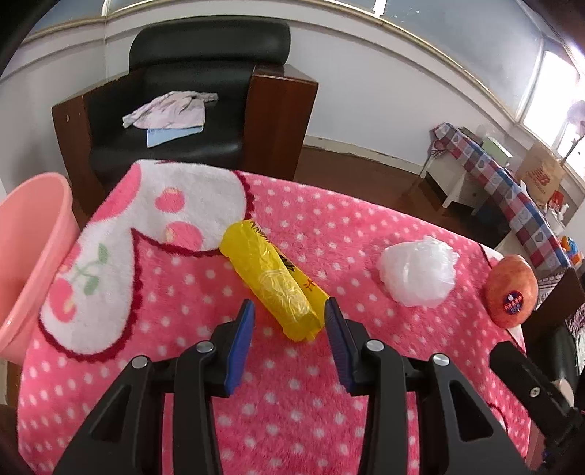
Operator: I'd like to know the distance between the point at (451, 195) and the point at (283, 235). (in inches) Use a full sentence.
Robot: In the real scene, the point at (451, 195) and the point at (283, 235) are separated by 63.9 in, point to point.
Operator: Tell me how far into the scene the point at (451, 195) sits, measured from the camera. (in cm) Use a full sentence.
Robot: The point at (451, 195) has a depth from the camera of 127.5 cm.
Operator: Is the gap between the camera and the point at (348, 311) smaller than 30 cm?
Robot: yes
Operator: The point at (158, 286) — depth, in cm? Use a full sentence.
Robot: The distance from the camera to the point at (158, 286) is 13.6 cm.
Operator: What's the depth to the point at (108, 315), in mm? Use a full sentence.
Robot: The point at (108, 315) is at a depth of 113 mm.
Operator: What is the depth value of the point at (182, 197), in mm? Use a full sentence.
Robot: The estimated depth of the point at (182, 197) from the camera is 188 mm.
